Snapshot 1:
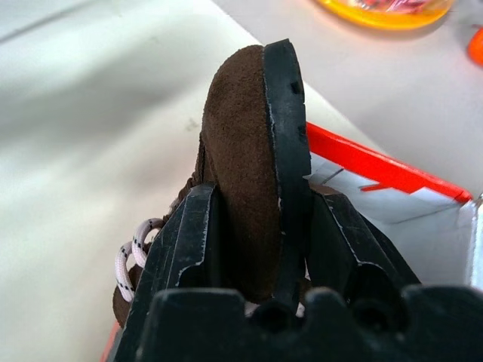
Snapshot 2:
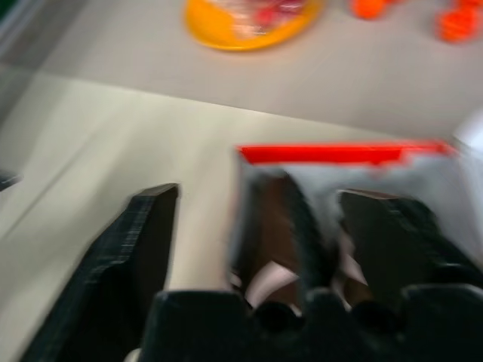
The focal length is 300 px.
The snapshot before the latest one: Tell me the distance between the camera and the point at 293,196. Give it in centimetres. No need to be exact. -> about 8 centimetres
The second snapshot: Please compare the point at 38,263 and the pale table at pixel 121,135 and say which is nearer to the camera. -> the point at 38,263
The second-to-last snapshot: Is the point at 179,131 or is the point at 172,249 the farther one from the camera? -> the point at 179,131
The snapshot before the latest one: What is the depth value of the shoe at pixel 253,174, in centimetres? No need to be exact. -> about 8 centimetres
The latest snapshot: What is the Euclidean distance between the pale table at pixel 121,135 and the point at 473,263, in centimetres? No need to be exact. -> about 38 centimetres
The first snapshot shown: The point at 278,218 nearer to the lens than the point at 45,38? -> yes
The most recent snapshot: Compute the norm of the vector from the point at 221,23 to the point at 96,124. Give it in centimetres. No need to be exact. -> about 22 centimetres
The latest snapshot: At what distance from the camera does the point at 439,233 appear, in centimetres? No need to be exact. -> about 7 centimetres
